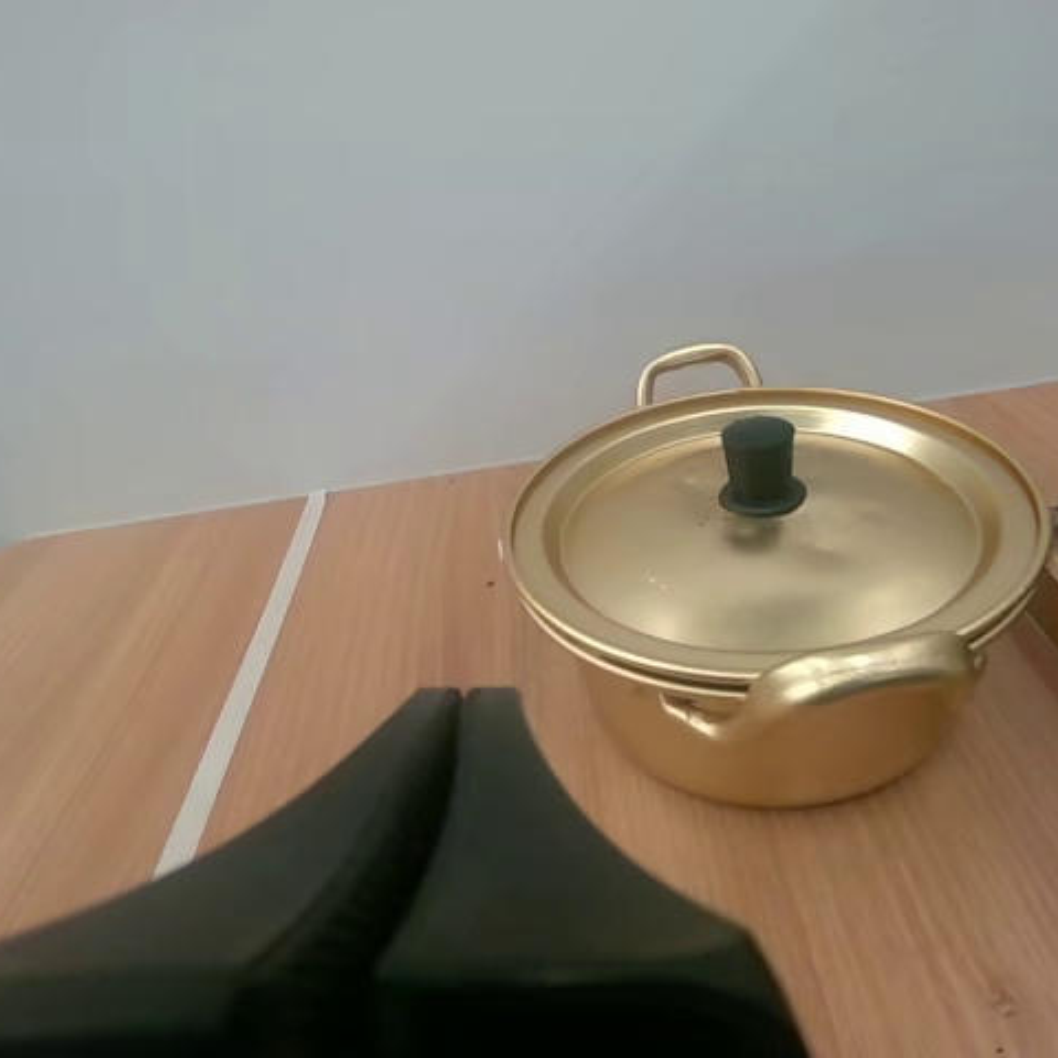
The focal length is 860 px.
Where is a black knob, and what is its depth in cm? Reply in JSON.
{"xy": [759, 468], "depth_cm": 26.7}
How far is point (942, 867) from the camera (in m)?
0.24
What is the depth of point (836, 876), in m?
0.25
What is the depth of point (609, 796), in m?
0.28
